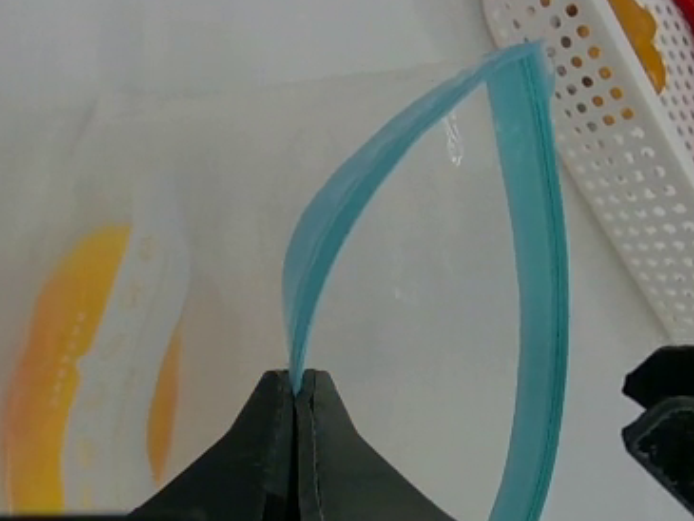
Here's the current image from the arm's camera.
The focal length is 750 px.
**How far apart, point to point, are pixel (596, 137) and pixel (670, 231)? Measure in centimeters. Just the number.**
6.4

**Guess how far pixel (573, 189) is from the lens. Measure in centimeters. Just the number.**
45.1

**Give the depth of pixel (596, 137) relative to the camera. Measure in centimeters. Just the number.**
40.6

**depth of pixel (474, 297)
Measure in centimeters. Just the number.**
39.1

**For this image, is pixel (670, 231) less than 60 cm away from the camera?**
Yes.

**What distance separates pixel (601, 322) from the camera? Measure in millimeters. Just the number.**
450

